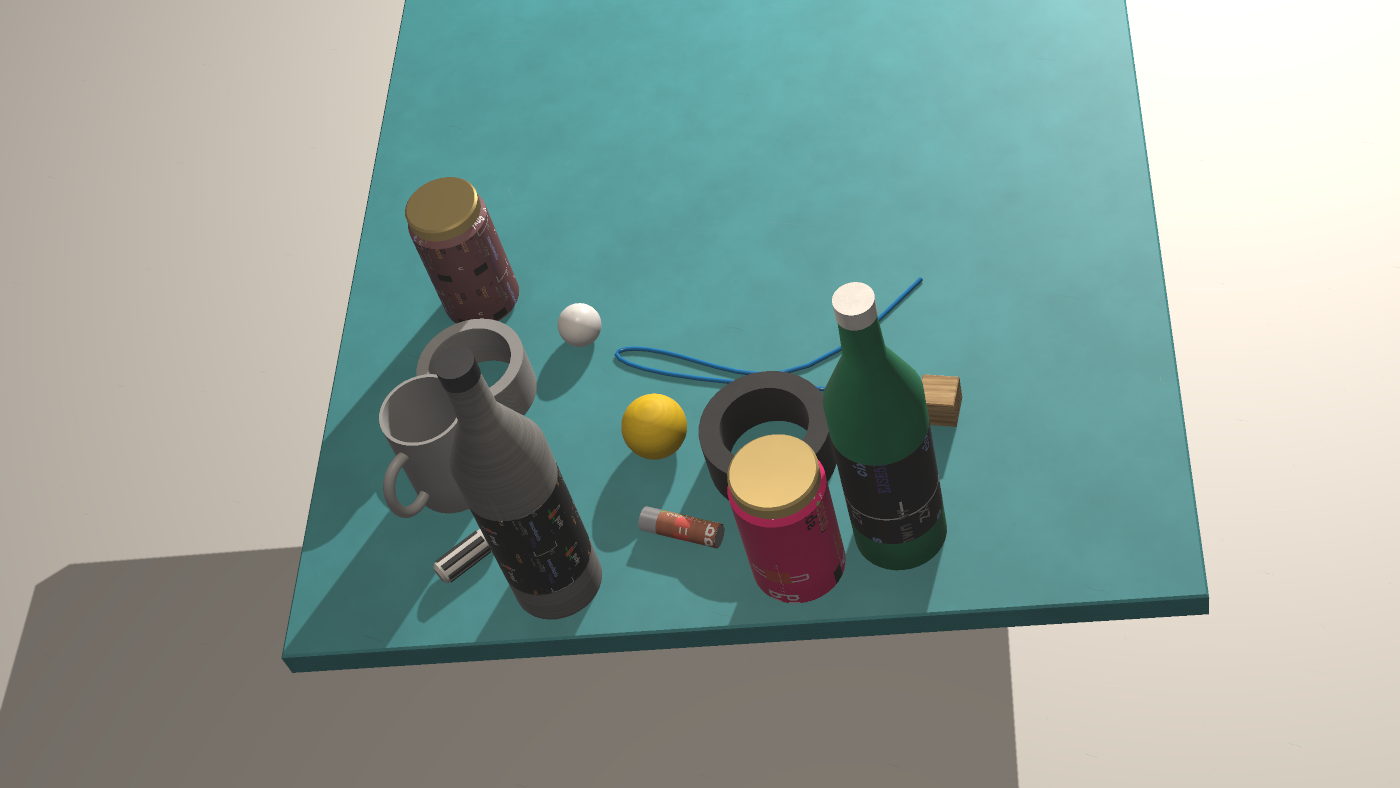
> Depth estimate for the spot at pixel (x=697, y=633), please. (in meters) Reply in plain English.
The spot at pixel (x=697, y=633) appears at a camera distance of 1.58 metres.
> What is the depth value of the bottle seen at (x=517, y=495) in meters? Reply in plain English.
Judging by eye, the bottle seen at (x=517, y=495) is 1.46 metres from the camera.
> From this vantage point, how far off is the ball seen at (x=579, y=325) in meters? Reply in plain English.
From the viewpoint of this photo, the ball seen at (x=579, y=325) is 1.74 metres away.
